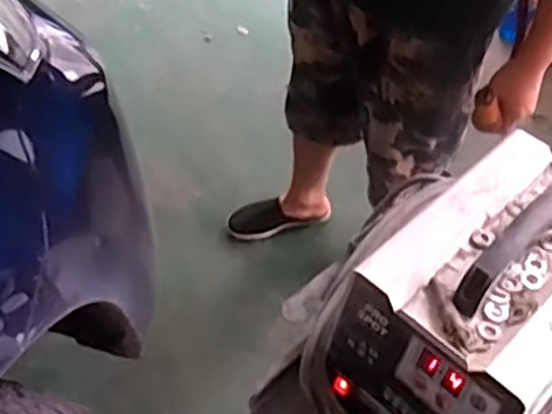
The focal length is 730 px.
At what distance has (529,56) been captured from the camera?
104.4cm

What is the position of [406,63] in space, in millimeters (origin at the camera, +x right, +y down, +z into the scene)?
(211, -231, 1148)

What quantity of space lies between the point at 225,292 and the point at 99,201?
80.9 centimetres

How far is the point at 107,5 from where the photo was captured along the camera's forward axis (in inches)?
97.36

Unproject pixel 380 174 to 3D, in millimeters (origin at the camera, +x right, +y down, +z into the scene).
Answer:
(199, -62, 1361)

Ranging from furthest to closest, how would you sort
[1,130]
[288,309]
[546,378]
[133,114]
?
[133,114], [288,309], [1,130], [546,378]

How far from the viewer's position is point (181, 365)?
1.578 m

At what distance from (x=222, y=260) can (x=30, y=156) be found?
42.00 inches

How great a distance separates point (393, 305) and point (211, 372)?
0.921 metres

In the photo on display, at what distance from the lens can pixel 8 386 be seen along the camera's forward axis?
1010 mm

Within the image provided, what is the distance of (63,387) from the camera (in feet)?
5.212

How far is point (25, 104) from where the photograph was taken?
82.4 cm

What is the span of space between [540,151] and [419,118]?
382 mm

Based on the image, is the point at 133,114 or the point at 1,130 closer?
the point at 1,130

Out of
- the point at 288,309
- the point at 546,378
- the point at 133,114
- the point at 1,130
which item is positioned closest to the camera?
the point at 546,378

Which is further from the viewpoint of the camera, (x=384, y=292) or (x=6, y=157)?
(x=6, y=157)

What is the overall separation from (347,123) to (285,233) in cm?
52.1

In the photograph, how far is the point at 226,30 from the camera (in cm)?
235.0

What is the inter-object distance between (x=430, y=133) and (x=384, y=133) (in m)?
0.085

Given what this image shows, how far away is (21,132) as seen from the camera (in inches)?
31.76

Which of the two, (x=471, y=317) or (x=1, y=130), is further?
(x=1, y=130)

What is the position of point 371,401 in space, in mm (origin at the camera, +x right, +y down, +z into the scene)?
(106, 214, 808)

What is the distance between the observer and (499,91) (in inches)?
42.21
